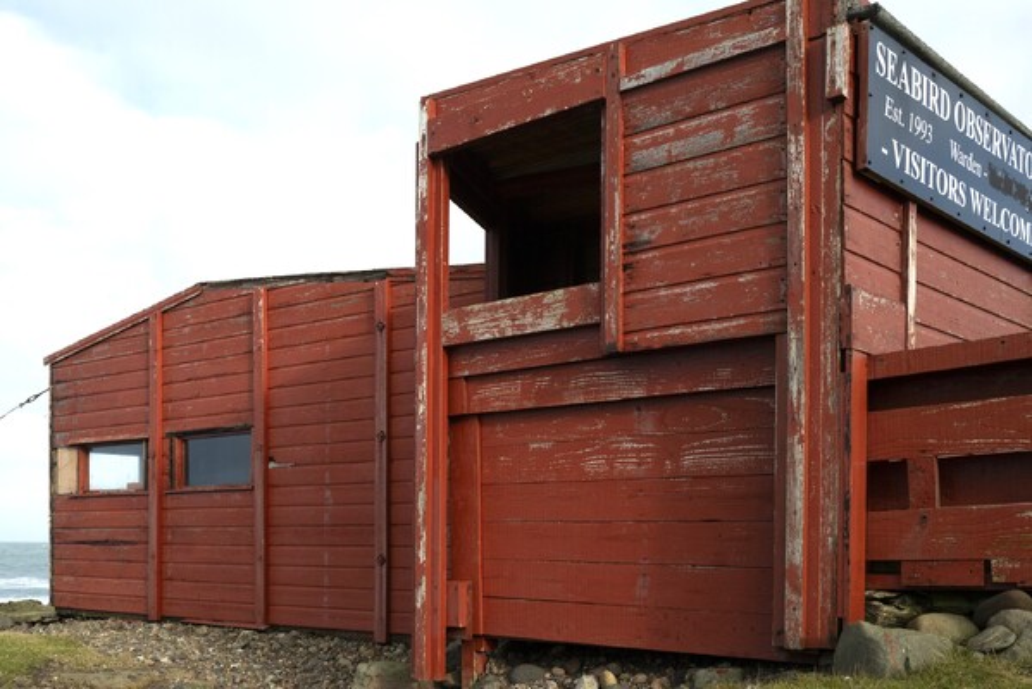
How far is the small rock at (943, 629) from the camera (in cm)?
552.0
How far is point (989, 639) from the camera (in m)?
5.215
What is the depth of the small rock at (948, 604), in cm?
568.8
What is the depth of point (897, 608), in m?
5.785
